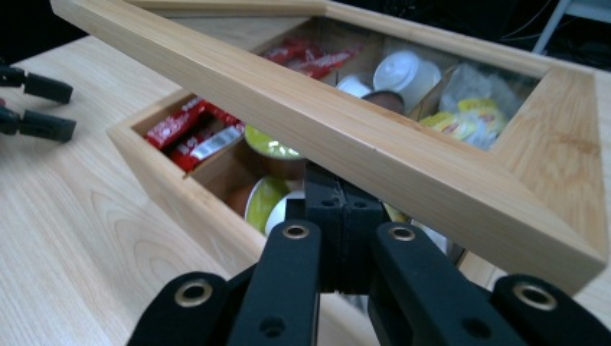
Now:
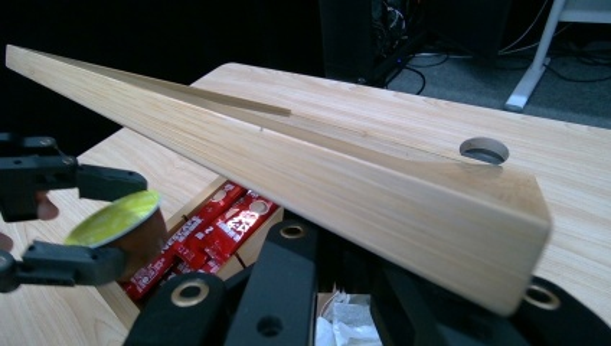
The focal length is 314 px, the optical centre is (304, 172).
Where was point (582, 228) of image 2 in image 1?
[606, 156]
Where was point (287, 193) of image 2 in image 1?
moved
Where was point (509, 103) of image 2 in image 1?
hidden
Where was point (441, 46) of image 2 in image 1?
[445, 24]
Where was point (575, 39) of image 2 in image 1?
[573, 38]
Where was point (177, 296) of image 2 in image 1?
on the gripper
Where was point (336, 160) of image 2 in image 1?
moved
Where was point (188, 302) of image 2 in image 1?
on the gripper
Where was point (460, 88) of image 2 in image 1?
hidden
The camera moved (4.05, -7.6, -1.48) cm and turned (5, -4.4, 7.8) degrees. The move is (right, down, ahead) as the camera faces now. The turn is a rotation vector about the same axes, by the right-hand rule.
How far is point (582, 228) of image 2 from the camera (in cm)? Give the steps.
Match in image 1: (606, 156)
Lens distortion: small
With the camera's turn undone = (606, 156) rotated by (-5, 4.4, -7.8) degrees = (650, 138)
Parallax in y = 138 - 228 = -90 px
Pixels from centre = 138 - 172 = -34 px
Depth = (focal length * move down - pixels from centre * move ahead) / parallax = (314 * (-7.6) - (-34) * (-1.48)) / (-90) = (-2386.4 - 50.32) / (-90) = -2436.72 / (-90) = 27.1 cm
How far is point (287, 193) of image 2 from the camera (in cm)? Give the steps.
Match in image 1: it moved, so can't triangulate
Depth ≈ 6.8 cm
